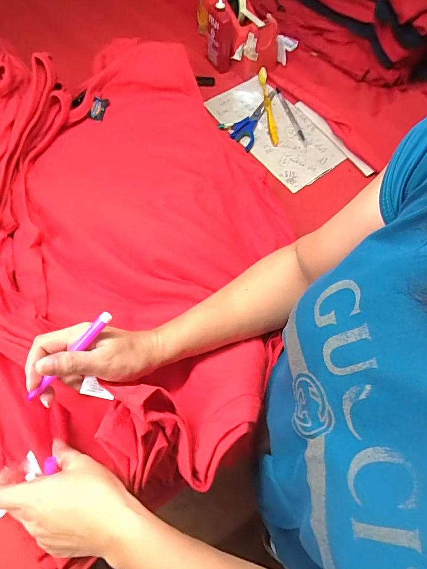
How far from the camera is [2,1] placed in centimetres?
74.7

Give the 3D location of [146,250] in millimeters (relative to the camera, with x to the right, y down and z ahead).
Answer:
(-90, -45, 477)

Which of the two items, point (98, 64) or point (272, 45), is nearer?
point (98, 64)

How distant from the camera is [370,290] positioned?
24.0 centimetres

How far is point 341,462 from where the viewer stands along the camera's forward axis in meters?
0.233

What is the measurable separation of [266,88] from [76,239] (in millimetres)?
495

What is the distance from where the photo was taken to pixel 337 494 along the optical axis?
22.6 centimetres

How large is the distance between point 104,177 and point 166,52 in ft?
0.768

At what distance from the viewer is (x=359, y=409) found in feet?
0.764

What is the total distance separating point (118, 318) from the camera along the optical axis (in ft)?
1.587

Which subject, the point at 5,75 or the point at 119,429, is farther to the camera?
the point at 5,75

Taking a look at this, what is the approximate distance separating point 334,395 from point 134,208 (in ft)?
1.241

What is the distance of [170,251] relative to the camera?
1.551 ft

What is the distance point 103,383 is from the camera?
1.098 feet

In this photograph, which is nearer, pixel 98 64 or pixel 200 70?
pixel 98 64

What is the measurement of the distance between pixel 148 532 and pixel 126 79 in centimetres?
60.9

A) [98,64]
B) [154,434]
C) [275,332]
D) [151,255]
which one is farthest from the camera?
[98,64]

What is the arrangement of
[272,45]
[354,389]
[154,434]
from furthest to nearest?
[272,45] → [154,434] → [354,389]

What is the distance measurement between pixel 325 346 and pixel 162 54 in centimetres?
55.0

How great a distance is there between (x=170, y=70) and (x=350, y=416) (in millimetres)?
572

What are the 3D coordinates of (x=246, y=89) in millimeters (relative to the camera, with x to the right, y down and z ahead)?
(65, -390, 712)

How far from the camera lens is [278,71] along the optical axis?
73.4 cm

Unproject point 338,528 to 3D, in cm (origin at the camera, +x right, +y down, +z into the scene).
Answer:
(7.6, 14.9, 21.7)
